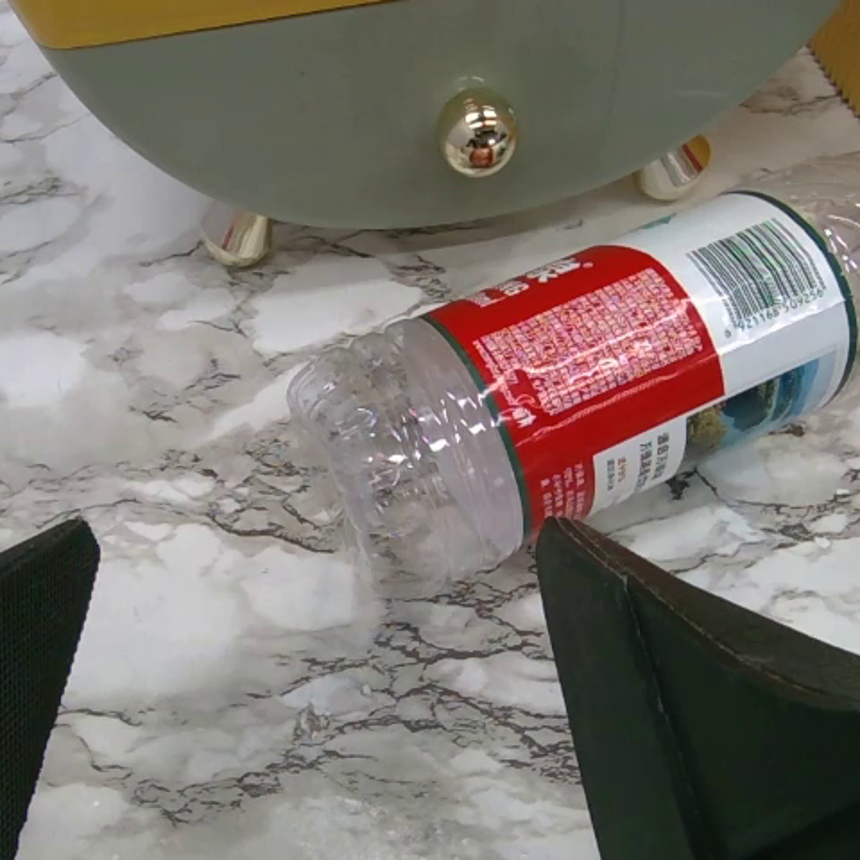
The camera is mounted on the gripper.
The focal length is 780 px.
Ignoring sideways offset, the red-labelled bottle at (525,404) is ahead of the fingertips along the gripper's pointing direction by 0.03 m.
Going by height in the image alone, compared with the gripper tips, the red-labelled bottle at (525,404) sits higher.
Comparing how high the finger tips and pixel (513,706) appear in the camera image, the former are higher.
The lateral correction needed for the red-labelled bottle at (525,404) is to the right.
